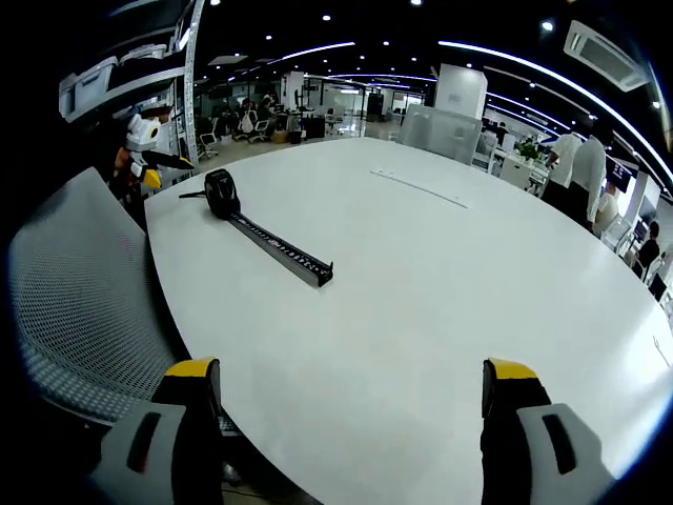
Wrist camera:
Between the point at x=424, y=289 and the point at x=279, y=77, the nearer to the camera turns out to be the point at x=424, y=289.
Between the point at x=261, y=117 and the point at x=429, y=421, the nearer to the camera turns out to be the point at x=429, y=421.
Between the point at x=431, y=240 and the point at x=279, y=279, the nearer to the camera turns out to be the point at x=279, y=279.
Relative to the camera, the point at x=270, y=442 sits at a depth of 12.5 cm.
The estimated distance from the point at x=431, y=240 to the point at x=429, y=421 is 28.4 cm.
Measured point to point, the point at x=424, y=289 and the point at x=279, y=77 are 682.8 cm apart.
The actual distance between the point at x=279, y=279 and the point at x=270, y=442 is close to 18.8 cm.
